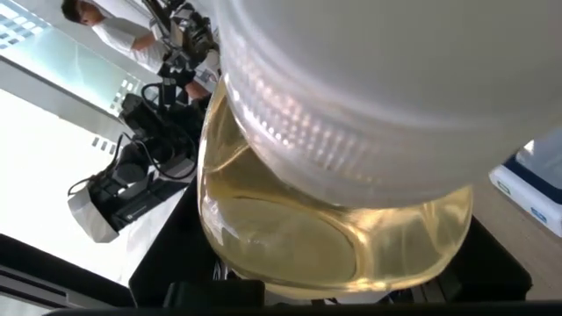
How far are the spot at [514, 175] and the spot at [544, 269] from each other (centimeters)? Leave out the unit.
10.3
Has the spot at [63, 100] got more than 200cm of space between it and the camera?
yep
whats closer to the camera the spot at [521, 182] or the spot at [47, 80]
spot at [521, 182]
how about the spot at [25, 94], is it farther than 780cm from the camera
nope
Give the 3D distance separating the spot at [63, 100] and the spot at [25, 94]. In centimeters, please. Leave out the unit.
35.8
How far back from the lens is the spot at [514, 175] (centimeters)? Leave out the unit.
32.0
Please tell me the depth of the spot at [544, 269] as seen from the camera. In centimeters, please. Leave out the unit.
30.6
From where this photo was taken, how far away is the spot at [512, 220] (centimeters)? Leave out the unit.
34.7
